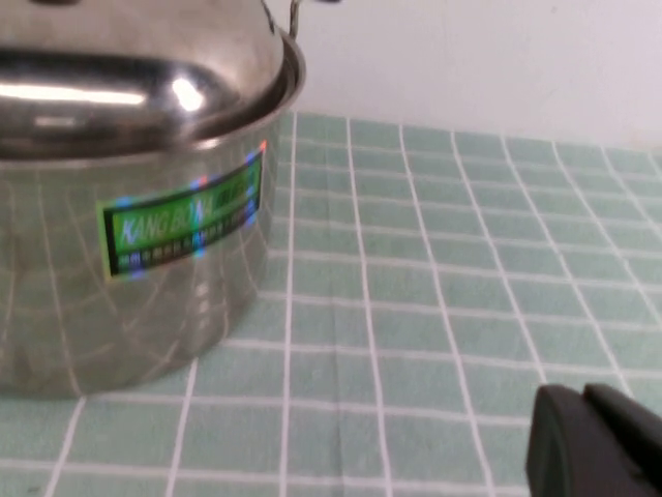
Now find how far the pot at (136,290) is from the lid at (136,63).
3.7 inches
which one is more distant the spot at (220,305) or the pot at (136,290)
The spot at (220,305)
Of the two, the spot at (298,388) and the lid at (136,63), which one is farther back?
The spot at (298,388)
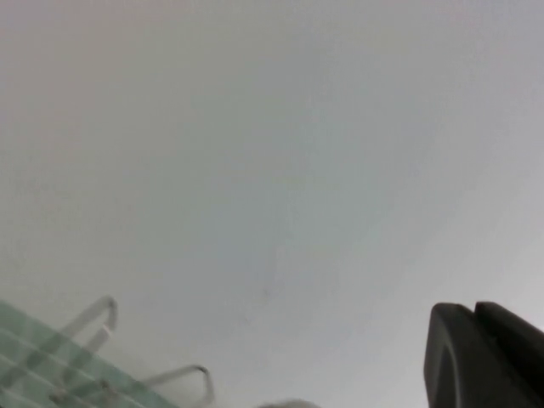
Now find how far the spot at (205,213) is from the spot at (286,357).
9.7 inches
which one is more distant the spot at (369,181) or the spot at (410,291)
The spot at (410,291)
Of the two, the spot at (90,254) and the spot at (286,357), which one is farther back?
The spot at (286,357)
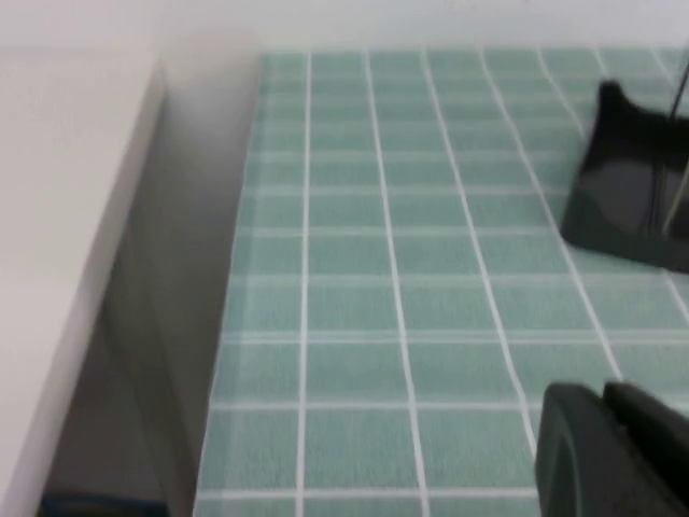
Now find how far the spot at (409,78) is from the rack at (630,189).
7.2 inches
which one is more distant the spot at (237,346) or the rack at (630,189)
The rack at (630,189)
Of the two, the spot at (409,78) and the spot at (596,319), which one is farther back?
The spot at (409,78)
